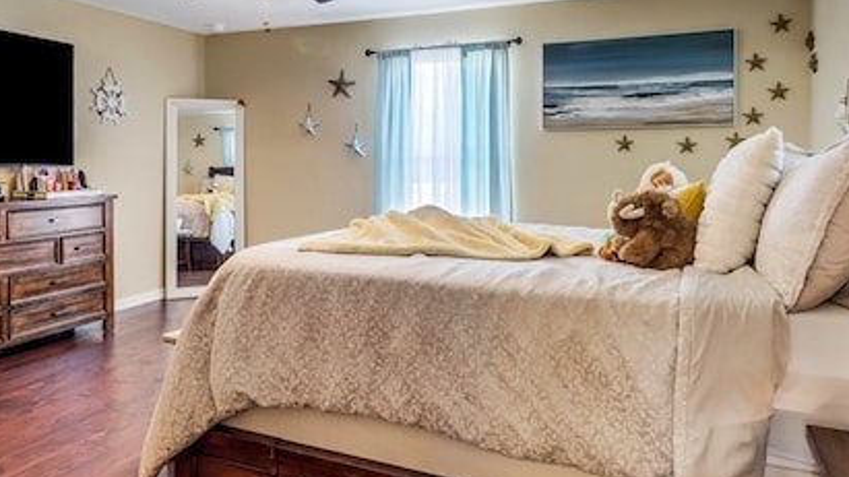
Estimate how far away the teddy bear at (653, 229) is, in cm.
177.9
